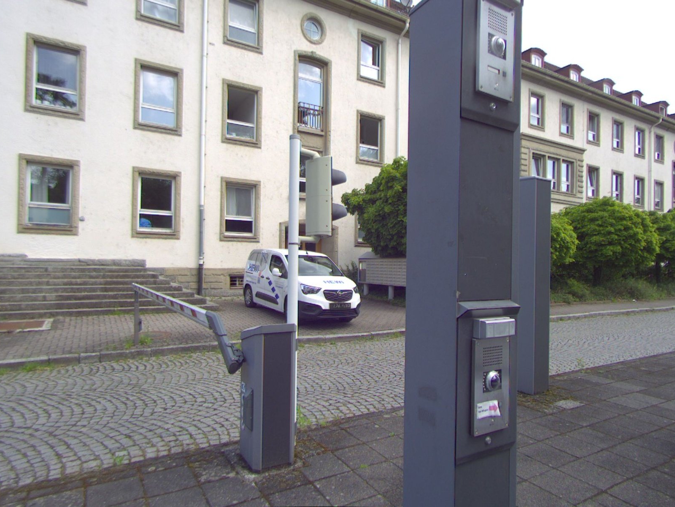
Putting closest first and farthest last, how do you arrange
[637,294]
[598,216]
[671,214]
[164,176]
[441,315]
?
1. [441,315]
2. [164,176]
3. [598,216]
4. [637,294]
5. [671,214]

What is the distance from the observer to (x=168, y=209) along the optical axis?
47.0ft

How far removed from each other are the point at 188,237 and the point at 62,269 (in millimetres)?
4253

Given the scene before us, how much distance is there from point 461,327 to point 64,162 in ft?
41.7

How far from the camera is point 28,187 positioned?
1268 centimetres

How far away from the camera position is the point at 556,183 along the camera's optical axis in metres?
25.8

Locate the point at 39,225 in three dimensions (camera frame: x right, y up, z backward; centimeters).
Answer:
(-893, 81, -1216)

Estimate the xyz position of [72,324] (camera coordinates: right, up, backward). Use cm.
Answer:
(-562, -145, -859)

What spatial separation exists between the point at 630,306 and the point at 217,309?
15.4m

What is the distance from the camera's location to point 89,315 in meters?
9.52

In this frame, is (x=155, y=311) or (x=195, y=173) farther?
(x=195, y=173)

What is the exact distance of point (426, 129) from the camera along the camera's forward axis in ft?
4.21

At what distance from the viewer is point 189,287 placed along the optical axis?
12.0 meters

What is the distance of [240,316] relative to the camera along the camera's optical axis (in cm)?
1050

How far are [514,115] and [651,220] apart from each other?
26240 millimetres

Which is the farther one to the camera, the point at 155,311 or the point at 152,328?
the point at 155,311

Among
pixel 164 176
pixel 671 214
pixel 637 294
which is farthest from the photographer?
pixel 671 214

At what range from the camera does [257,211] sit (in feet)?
51.8

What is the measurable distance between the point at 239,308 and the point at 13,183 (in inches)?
299

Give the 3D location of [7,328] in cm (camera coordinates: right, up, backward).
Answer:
(-660, -145, -806)

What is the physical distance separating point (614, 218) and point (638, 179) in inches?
660

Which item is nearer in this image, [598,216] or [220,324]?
[220,324]

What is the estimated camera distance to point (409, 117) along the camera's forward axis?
4.44ft
